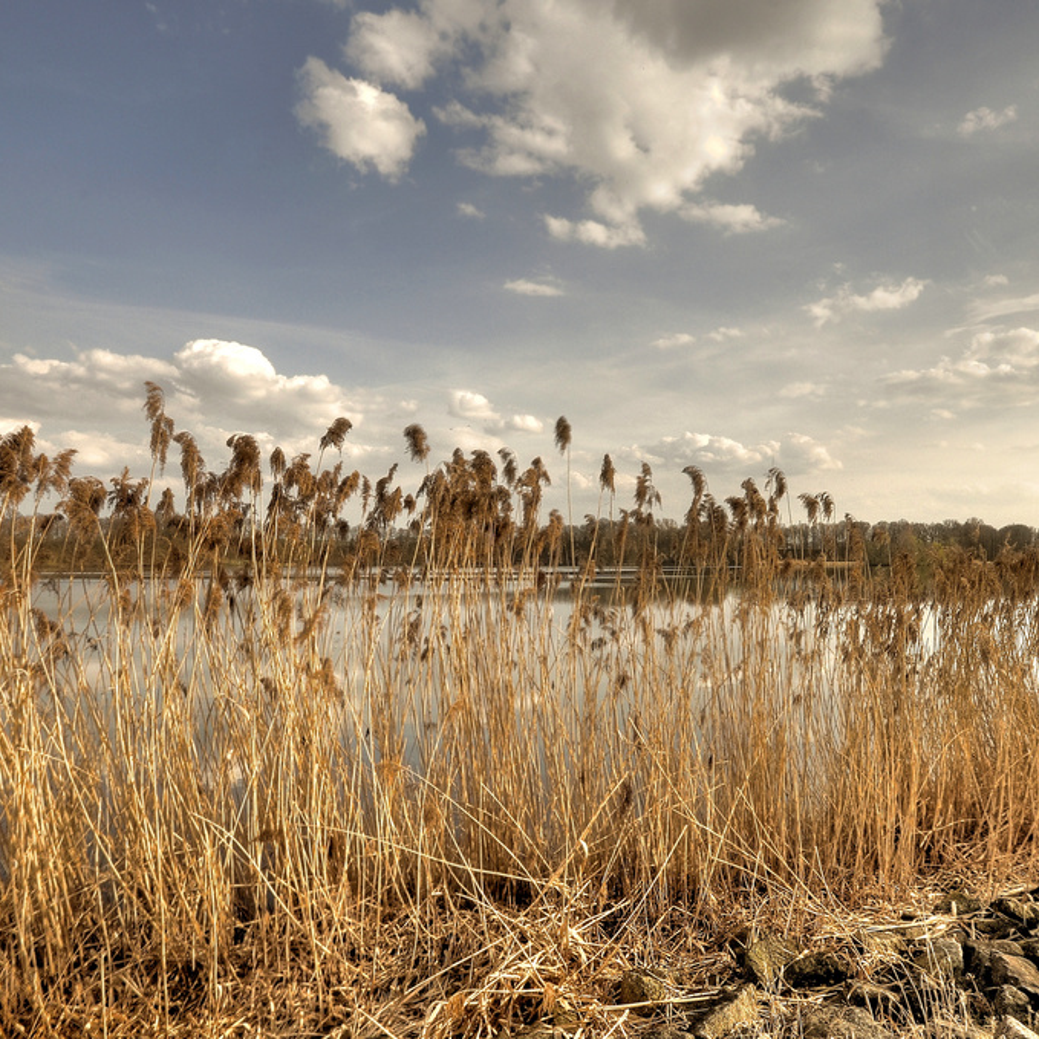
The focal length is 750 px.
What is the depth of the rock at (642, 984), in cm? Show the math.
Edges: (619, 985), (672, 985)
Real size: about 19.0 cm
Apparent size = 672 - 619 = 53 px
Distance = focal length * real size / apparent size = 750 * 19.0 / 53 = 268.9 cm
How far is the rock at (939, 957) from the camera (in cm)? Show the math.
Edges: (914, 959), (964, 959)
Real size: about 18.1 cm
Apparent size = 964 - 914 = 50 px
Distance = focal length * real size / apparent size = 750 * 18.1 / 50 = 271.5 cm
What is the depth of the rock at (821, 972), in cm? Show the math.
Edges: (784, 973), (850, 967)
Real size: about 24.7 cm
Apparent size = sqrt((850 - 784)^2 + (973 - 967)^2) = 66 px
Distance = focal length * real size / apparent size = 750 * 24.7 / 66 = 280.7 cm
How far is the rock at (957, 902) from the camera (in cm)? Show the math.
Edges: (935, 903), (981, 907)
Real size: about 21.9 cm
Apparent size = sqrt((981 - 935)^2 + (907 - 903)^2) = 46 px
Distance = focal length * real size / apparent size = 750 * 21.9 / 46 = 357.1 cm
